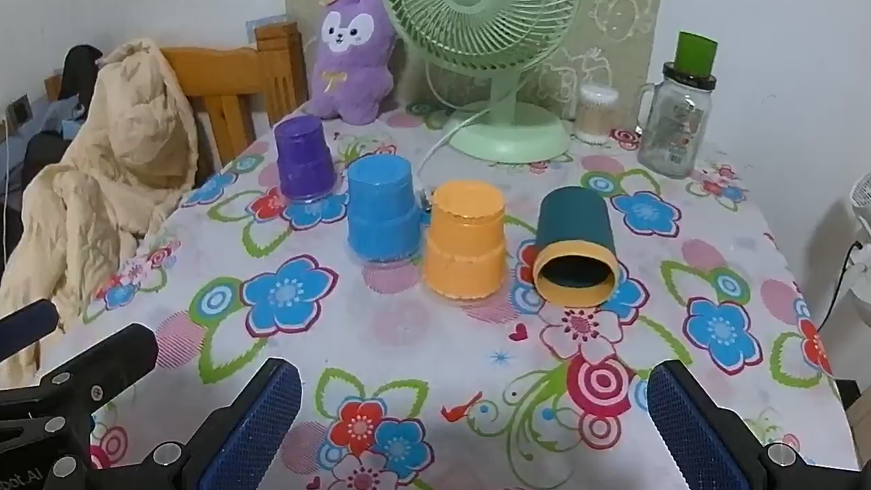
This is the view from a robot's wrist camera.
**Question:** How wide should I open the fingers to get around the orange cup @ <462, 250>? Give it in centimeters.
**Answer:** 5.9 centimeters

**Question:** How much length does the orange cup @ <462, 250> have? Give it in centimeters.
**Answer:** 9.1 centimeters

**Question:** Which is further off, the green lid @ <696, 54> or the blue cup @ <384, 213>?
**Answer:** the green lid

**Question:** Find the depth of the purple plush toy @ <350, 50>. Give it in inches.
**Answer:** 21.1 inches

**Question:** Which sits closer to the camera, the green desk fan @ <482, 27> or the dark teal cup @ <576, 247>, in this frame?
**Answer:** the dark teal cup

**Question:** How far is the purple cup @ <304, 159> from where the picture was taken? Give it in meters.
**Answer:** 0.408 meters

